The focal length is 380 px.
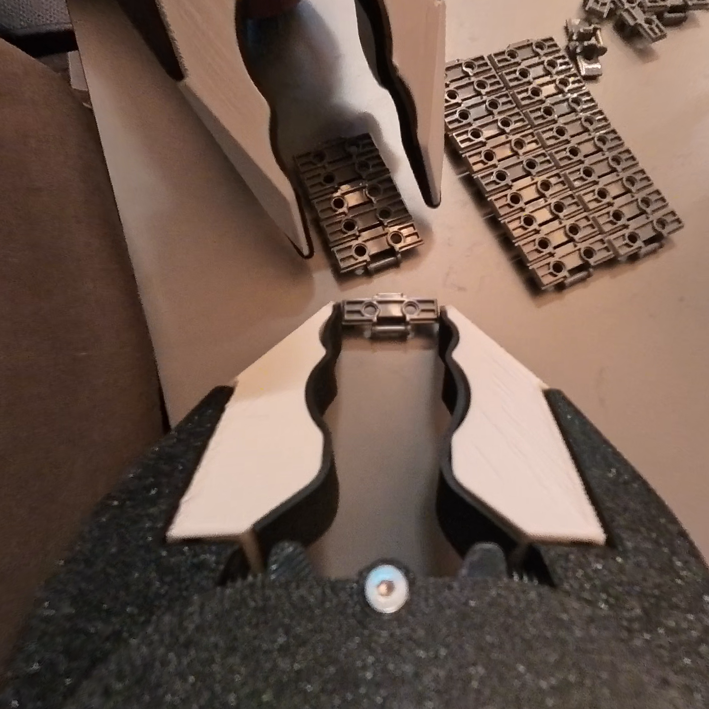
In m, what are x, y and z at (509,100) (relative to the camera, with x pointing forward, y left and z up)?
(0.172, -0.075, 0.122)

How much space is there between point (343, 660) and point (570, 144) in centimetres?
20.6

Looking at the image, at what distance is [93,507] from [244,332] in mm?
72

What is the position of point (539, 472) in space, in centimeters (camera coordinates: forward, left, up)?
(7.0, -3.6, -2.2)

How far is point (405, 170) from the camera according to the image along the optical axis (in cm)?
17.4

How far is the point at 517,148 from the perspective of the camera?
0.551 ft

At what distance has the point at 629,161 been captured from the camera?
0.164 metres

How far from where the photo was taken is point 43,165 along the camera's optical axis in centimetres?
16.1

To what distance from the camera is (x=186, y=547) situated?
0.065 meters

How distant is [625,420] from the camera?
0.144m

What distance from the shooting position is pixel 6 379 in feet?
0.412

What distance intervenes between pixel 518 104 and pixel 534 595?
7.99 inches

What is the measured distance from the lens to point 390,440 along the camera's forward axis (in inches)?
5.79

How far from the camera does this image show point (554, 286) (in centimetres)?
15.8

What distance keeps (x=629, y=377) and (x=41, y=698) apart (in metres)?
0.183

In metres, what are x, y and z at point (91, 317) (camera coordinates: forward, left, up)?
(0.145, 0.090, 0.014)

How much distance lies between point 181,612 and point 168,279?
5.49 inches

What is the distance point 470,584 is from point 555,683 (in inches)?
0.52
